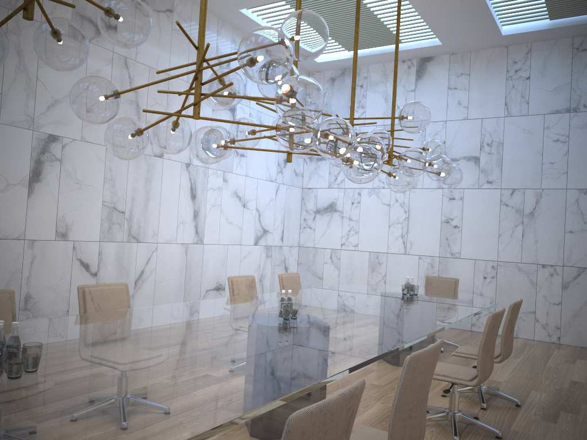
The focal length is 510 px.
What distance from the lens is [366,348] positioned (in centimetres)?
304

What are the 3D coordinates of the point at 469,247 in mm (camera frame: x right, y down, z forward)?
(3116, 491, 8985)

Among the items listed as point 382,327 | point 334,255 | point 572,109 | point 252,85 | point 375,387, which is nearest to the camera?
point 382,327

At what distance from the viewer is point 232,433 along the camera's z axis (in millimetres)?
3739

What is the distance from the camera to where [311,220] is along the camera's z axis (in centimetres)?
1072

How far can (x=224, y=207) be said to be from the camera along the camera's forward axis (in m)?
8.71

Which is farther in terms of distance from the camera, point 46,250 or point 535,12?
point 535,12

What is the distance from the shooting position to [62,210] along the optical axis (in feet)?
20.2

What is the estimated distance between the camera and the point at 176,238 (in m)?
7.78

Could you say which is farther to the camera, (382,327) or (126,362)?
(382,327)

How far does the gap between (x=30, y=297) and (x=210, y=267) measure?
10.1 ft

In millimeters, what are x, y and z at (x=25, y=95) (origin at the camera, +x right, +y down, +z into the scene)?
(-3011, -1394, 5711)

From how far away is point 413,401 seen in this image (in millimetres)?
2389

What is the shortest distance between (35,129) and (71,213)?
1082mm

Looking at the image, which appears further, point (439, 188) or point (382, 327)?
point (439, 188)

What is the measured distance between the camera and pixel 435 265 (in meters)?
9.29

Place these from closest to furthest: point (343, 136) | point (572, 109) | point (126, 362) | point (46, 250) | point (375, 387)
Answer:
point (126, 362)
point (343, 136)
point (375, 387)
point (46, 250)
point (572, 109)

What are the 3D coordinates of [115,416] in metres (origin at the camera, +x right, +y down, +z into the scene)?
(-0.60, 0.67, 1.73)

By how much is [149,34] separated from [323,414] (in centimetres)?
224

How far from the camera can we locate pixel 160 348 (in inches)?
108

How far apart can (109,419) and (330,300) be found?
146 inches

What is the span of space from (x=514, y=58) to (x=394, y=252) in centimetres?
402

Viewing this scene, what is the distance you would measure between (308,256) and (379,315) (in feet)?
20.7
